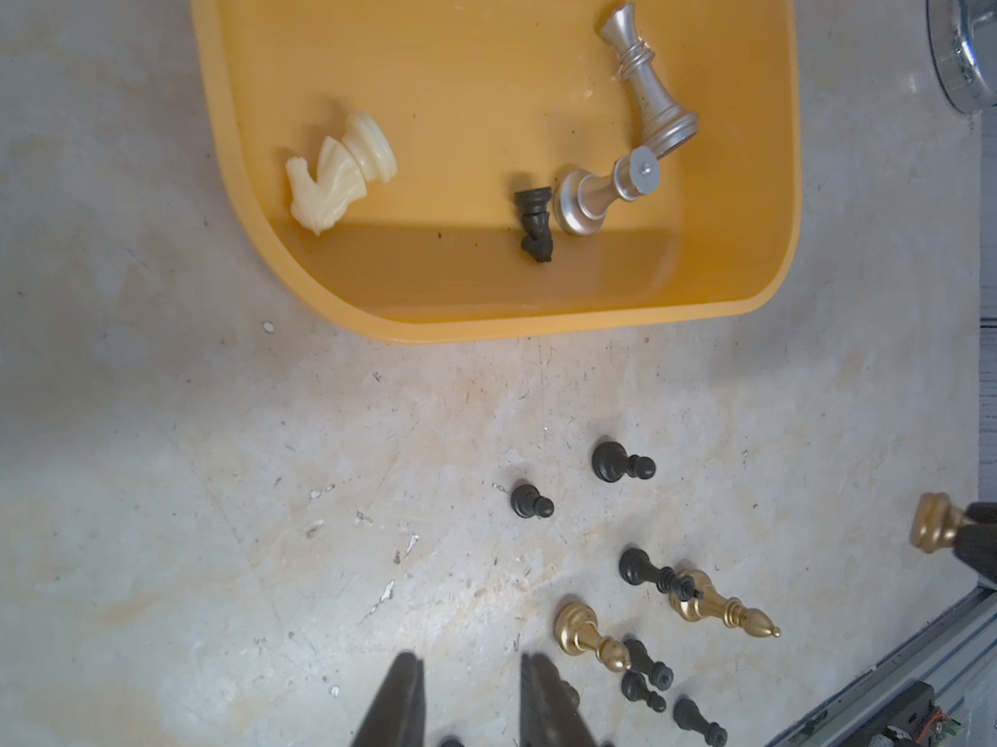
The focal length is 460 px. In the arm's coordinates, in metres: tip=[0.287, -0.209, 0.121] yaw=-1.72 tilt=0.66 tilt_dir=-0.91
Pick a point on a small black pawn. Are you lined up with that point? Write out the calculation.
Small black pawn: pixel (614, 463)
Spot straight below the gripper: (335, 532)
Error right in the picture ≈ 0.142 m
Error up in the picture ≈ 0.019 m
Picture right, in the arm's axes = (cos(yaw), sin(yaw)) = (cos(-1.72), sin(-1.72)) = (-0.149, -0.989)
Picture up, in the arm's axes = (-sin(yaw), cos(yaw)) = (0.989, -0.149)
Move = error right · picture right + error up · picture up = 0.142 · (-0.149, -0.989) + 0.019 · (0.989, -0.149) = (-0.002, -0.143) m
Target = tip + move = (0.287, -0.209) + (-0.002, -0.143) = (0.285, -0.352) m
Length of the move = √((-0.002)² + (-0.143)²) = 0.143 m
Lined up (within 0.02 m)? 0.143 ≥ 0.02, so no
